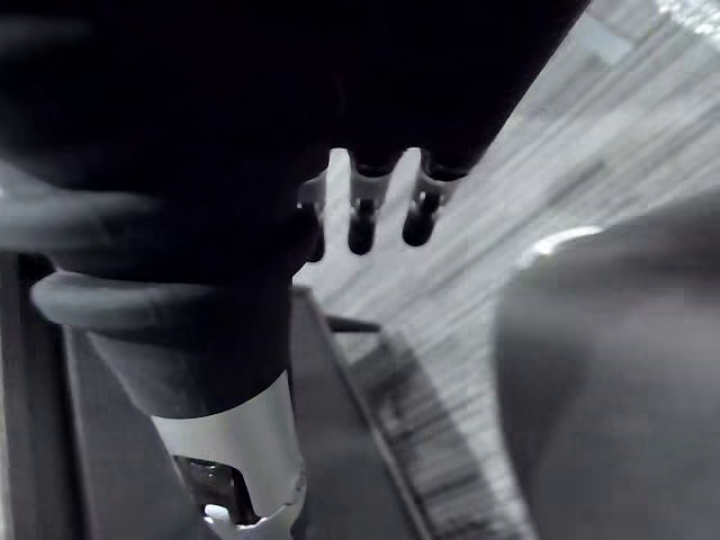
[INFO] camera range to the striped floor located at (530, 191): 22.7in
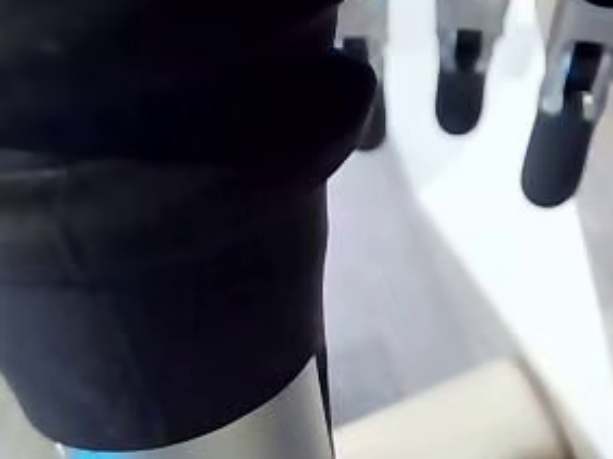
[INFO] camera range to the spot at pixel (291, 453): 3.1in
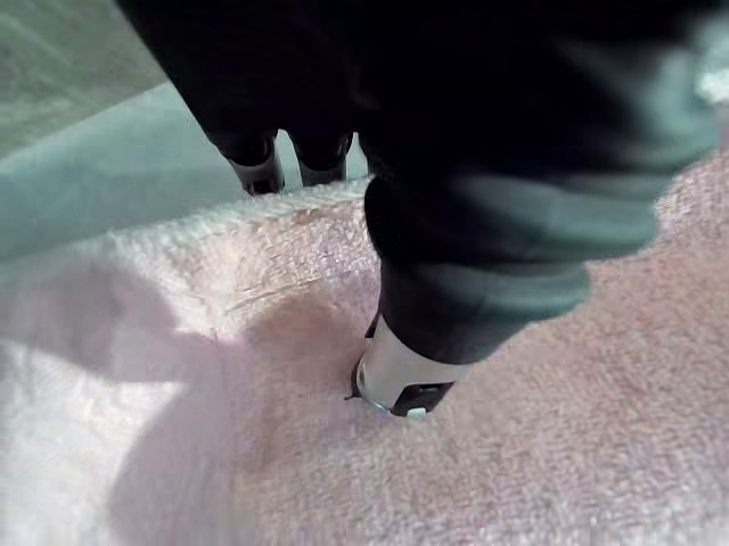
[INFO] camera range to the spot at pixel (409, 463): 3.6in
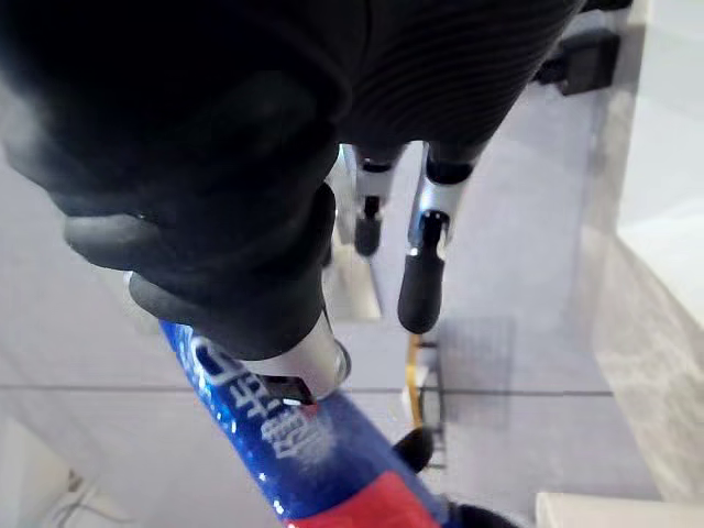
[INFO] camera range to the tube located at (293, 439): 4.7in
